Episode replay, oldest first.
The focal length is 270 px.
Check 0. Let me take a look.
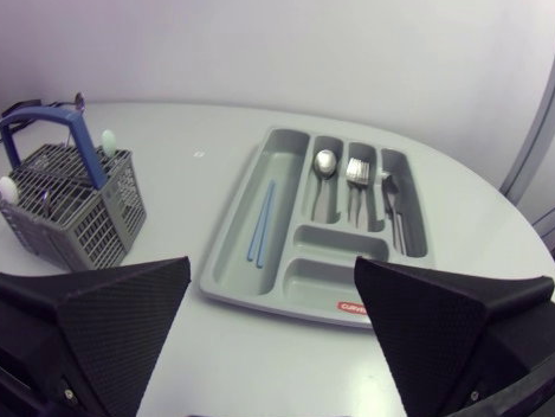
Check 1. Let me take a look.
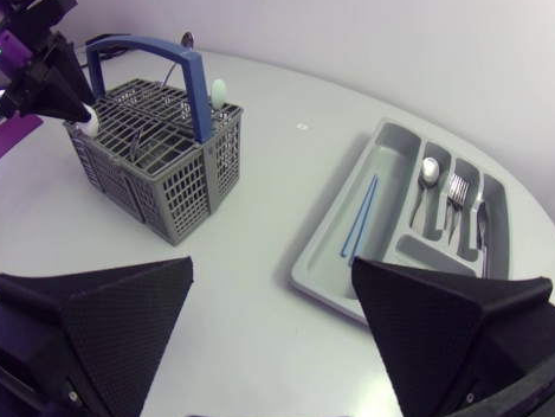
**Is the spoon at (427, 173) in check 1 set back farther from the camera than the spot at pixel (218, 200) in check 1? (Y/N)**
Y.

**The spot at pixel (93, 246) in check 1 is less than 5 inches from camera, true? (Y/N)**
N.

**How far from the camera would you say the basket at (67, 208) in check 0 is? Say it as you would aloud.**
Nine inches.

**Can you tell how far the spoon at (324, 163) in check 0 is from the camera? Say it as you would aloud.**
Nineteen inches.

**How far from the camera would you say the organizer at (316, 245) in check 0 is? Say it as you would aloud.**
Fourteen inches.

